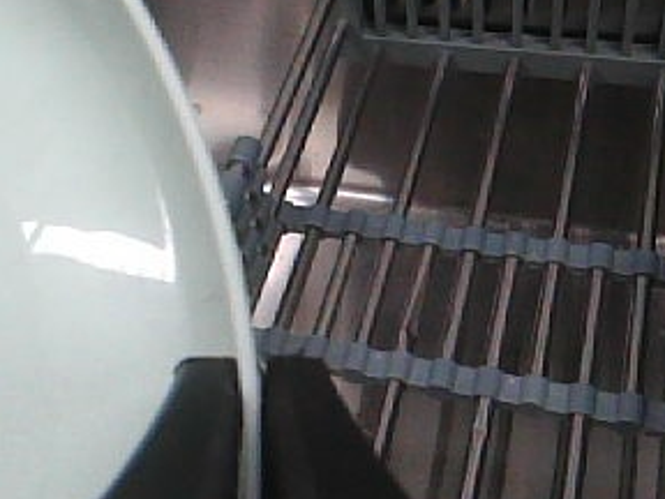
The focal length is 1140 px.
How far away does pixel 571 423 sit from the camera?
44.2 cm

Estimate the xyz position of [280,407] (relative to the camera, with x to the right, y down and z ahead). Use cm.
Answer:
(-0.5, 1.4, 10.5)

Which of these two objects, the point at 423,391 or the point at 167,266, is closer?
the point at 167,266

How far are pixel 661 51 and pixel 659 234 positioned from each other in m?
0.106

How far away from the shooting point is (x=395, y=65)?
0.578m

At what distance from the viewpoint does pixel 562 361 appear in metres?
0.462

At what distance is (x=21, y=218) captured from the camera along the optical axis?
0.161m

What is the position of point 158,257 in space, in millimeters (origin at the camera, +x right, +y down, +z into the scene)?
(-24, 1, 157)

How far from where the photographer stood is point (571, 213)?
505 millimetres

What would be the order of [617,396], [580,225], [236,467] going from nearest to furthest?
[236,467] < [617,396] < [580,225]

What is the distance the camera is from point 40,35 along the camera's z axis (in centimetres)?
15.9

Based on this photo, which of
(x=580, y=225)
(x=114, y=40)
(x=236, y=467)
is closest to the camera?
(x=236, y=467)

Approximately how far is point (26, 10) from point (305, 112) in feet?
1.213

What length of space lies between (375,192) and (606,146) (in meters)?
0.106

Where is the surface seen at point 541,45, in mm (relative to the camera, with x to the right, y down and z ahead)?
(101, -100, 561)

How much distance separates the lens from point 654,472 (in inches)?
17.07

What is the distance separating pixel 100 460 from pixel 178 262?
1.11 inches

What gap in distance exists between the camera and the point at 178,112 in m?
0.140

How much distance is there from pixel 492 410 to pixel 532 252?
0.071 metres

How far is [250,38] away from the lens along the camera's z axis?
62.2cm

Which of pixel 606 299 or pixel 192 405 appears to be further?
pixel 606 299

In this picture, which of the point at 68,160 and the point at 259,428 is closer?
the point at 259,428

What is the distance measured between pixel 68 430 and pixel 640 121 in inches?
16.73
